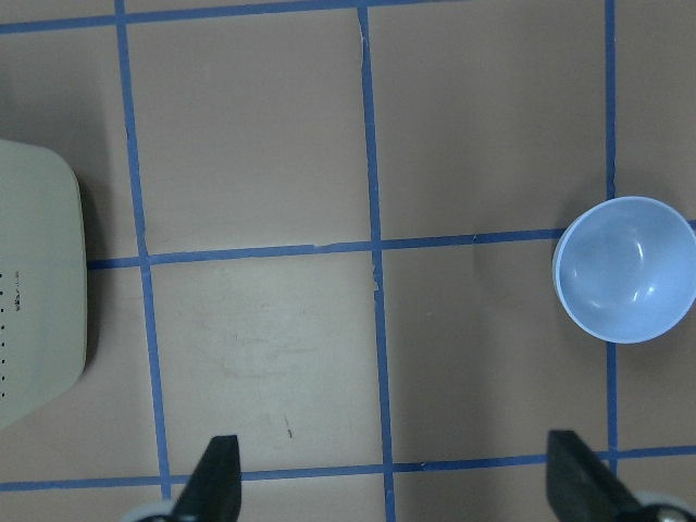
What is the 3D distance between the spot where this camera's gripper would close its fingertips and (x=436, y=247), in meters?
0.367

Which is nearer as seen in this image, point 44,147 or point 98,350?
point 44,147

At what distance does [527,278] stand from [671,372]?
0.184 m

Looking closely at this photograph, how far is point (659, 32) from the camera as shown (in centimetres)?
49.0

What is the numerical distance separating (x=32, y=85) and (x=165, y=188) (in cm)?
16.6

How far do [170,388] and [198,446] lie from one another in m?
0.069

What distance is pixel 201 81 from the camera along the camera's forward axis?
0.498 meters

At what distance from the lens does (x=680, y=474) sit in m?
0.536

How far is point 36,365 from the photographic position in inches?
16.93

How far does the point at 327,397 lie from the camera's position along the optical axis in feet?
1.736

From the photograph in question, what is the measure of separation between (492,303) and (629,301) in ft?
0.450

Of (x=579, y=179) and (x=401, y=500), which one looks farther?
(x=401, y=500)

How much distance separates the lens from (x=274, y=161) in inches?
19.88

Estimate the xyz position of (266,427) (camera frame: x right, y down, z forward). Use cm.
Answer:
(-9.1, 17.8, 53.3)

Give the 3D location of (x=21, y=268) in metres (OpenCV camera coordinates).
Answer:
(-0.271, 0.007, 0.410)

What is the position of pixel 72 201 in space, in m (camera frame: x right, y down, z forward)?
(-0.267, -0.056, 0.478)

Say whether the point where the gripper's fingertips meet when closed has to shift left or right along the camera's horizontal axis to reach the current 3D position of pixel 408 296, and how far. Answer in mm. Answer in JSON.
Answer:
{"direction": "right", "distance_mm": 45}

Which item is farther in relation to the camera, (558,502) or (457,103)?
(457,103)

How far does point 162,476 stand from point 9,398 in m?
0.199

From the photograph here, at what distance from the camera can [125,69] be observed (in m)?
0.497

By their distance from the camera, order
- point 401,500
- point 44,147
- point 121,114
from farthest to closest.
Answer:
1. point 401,500
2. point 121,114
3. point 44,147

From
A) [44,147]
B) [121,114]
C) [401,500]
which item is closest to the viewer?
[44,147]

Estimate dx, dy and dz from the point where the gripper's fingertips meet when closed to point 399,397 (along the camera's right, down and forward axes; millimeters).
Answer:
(37, 86, 368)

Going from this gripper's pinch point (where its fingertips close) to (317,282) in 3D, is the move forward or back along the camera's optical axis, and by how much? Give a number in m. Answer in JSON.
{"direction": "forward", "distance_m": 0.357}

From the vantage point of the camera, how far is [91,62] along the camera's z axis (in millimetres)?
496

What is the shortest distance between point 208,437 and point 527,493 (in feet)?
1.138

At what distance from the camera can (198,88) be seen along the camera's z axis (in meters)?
0.498
